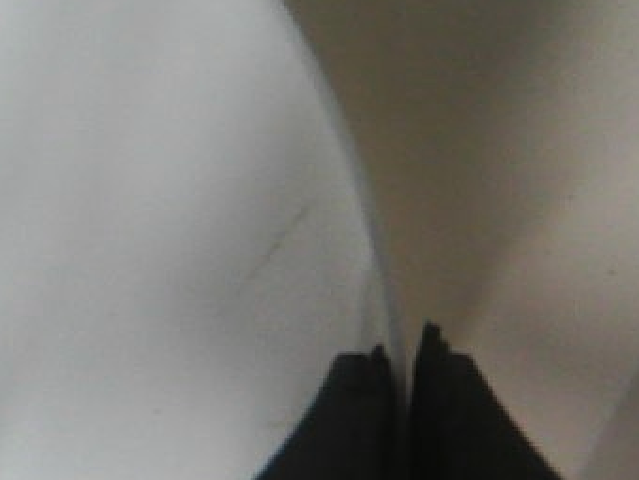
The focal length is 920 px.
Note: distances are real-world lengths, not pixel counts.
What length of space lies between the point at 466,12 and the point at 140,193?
5.9 centimetres

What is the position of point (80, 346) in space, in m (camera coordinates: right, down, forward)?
(-0.039, 0.018, 0.159)

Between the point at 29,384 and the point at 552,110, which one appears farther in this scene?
the point at 29,384

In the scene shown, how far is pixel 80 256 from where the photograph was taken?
0.157 meters

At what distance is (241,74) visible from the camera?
5.72 inches

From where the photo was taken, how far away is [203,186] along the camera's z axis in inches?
5.86

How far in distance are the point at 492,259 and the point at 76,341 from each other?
7.0 centimetres

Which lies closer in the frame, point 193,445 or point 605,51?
point 605,51

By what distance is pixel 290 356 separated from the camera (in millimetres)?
149

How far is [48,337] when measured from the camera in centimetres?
16.1

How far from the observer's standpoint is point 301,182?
0.145 meters

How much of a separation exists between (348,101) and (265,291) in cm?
3.3

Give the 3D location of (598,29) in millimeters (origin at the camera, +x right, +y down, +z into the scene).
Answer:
(41, -31, 134)

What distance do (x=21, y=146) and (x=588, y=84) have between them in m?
0.091

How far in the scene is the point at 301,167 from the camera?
0.476 feet

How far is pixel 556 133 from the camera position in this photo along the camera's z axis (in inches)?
5.43

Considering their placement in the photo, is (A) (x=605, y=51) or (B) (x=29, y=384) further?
(B) (x=29, y=384)

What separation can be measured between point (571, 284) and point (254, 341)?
51 mm

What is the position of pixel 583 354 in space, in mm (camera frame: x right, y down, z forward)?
(41, 18, 142)

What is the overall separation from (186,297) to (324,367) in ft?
0.083

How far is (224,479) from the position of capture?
0.155 m
